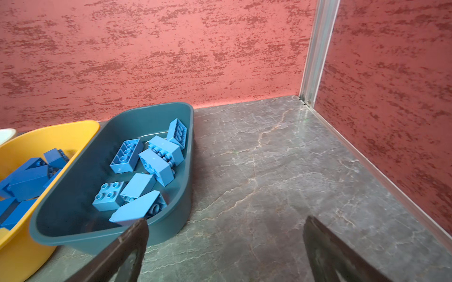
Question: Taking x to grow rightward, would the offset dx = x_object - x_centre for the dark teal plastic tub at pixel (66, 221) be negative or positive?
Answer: Negative.

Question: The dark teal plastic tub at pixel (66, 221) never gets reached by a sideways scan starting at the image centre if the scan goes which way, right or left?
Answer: Right.

